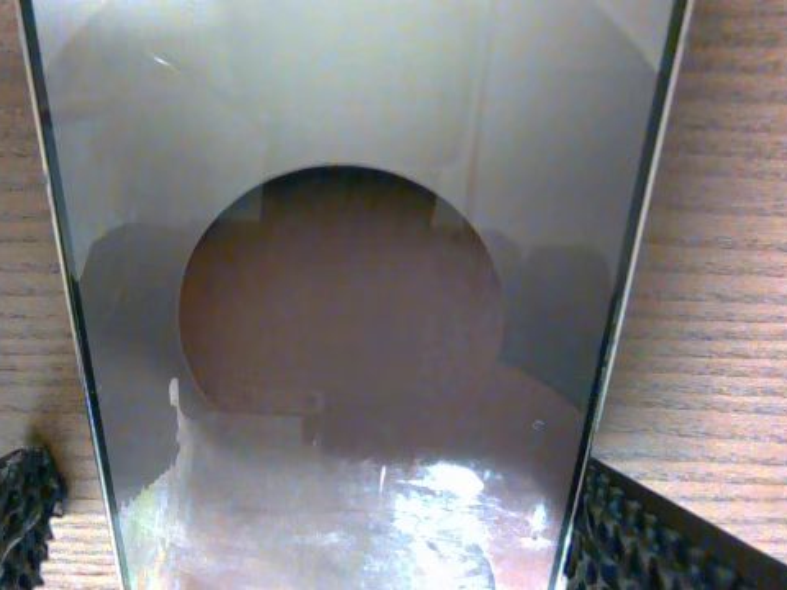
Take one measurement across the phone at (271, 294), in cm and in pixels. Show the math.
Real span ~ 8.4 cm
Edge pixels: (68, 294), (627, 294)
Span in pixels = 627 - 68 = 559 px
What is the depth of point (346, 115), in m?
0.07
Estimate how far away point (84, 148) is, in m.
0.07
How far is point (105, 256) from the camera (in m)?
0.08
